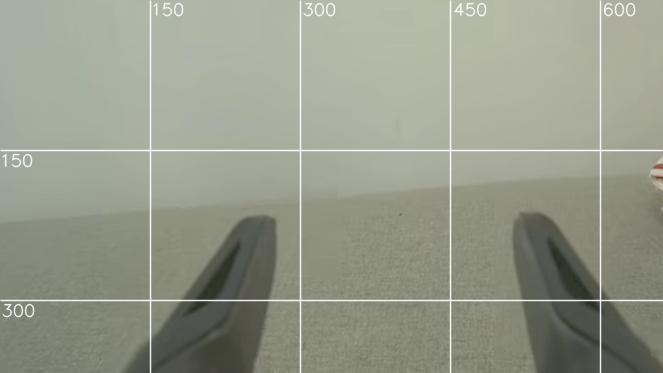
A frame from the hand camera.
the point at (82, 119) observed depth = 622 millimetres
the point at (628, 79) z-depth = 489 millimetres
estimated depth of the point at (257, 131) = 588 millimetres
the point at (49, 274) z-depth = 384 millimetres
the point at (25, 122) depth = 638 millimetres
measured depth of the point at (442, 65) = 520 millimetres
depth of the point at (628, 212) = 338 millimetres
